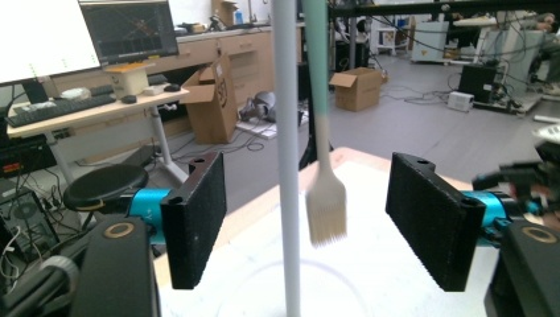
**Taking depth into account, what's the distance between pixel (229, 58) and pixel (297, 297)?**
approx. 2.72 metres

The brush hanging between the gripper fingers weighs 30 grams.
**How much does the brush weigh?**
The brush weighs 30 grams.

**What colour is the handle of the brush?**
The brush's handle is pale green.

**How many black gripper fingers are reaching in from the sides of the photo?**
Two gripper fingers.

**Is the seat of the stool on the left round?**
Yes, the stool's seat is round.

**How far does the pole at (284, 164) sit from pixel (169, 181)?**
approx. 1.87 metres

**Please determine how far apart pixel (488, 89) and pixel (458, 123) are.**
approx. 0.54 metres

